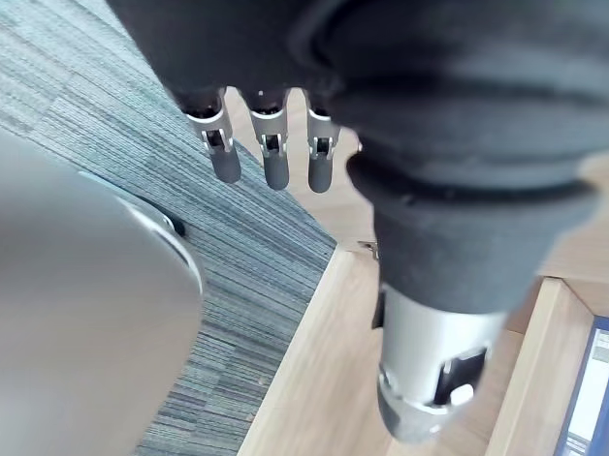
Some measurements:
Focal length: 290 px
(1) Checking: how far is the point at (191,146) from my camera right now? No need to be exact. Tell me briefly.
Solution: From the lens, the point at (191,146) is about 57 centimetres away.
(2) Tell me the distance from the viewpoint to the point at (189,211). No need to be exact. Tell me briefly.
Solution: The distance between the lens and the point at (189,211) is 57 centimetres.
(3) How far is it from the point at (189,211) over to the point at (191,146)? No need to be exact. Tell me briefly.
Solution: The point at (191,146) lies at a distance from the point at (189,211) of about 12 centimetres.
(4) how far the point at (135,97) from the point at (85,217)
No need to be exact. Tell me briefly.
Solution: The point at (85,217) lies at a distance from the point at (135,97) of about 51 centimetres.
